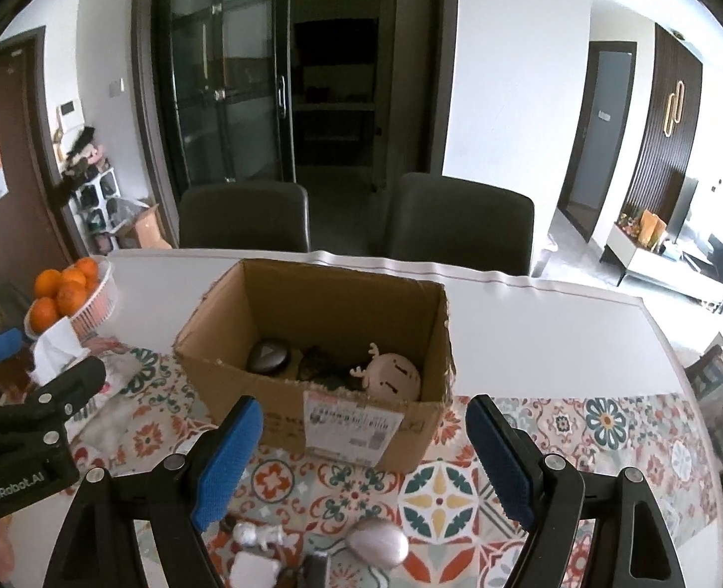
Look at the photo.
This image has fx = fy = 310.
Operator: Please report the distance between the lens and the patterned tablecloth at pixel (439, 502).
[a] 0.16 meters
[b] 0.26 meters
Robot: b
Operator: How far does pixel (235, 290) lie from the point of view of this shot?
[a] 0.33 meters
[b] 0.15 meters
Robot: a
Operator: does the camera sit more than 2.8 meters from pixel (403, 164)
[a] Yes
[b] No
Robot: b
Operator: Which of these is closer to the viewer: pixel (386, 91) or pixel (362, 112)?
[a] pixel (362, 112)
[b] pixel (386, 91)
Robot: b
